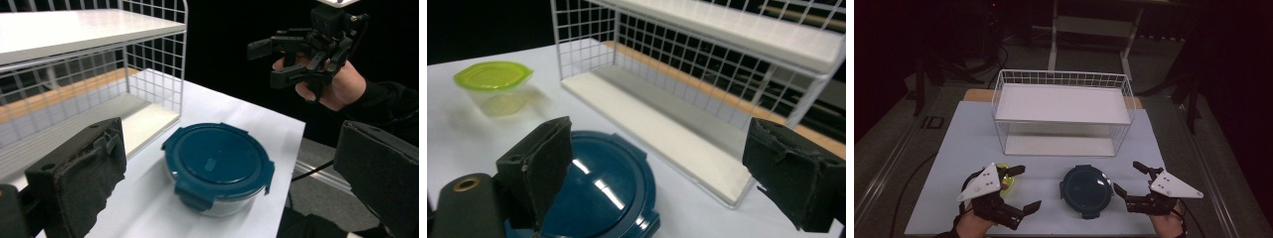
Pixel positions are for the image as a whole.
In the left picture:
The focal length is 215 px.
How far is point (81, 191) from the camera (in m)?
0.06
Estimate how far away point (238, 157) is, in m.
0.30
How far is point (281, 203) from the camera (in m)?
0.32
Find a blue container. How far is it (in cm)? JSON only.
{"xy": [217, 159], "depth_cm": 28.8}
